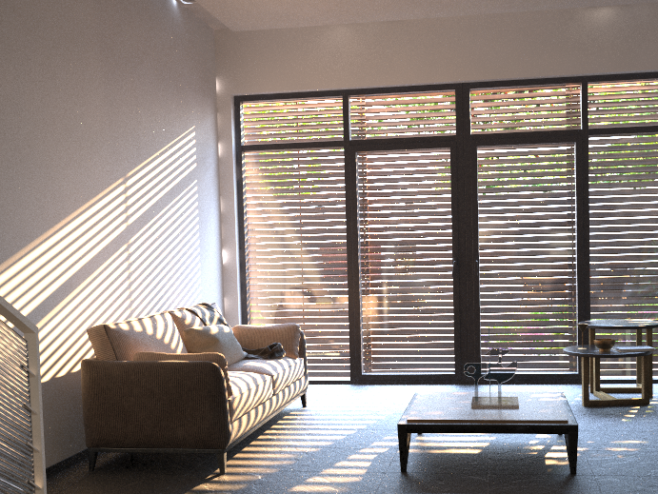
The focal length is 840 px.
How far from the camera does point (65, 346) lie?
5.41 m

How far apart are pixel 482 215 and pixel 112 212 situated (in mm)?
3655

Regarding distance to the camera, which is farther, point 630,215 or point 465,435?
point 630,215

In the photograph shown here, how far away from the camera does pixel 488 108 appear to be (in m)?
8.18

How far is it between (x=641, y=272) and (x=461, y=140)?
2129 millimetres

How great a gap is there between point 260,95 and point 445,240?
2336 mm

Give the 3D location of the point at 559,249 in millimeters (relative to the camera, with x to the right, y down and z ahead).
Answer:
(2219, 27, 8044)

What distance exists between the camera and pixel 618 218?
794 centimetres

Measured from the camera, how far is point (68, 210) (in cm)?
554

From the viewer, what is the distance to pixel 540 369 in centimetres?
807

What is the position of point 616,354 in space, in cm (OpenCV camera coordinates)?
(231, 86, 663)

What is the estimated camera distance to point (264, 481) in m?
4.85

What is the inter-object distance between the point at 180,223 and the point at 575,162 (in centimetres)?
371

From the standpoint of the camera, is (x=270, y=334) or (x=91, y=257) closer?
(x=91, y=257)

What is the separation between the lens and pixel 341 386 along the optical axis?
26.9 ft

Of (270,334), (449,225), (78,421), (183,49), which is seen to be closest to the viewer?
(78,421)

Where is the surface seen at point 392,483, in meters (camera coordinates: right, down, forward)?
(0.36, 1.34, 4.70)

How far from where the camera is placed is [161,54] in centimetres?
718

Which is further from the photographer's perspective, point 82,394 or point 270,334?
point 270,334

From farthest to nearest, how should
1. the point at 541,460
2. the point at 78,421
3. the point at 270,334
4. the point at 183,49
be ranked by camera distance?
the point at 183,49 → the point at 270,334 → the point at 78,421 → the point at 541,460

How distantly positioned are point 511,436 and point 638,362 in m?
2.38

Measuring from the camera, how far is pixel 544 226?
8071mm

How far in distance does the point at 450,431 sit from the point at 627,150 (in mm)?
4209
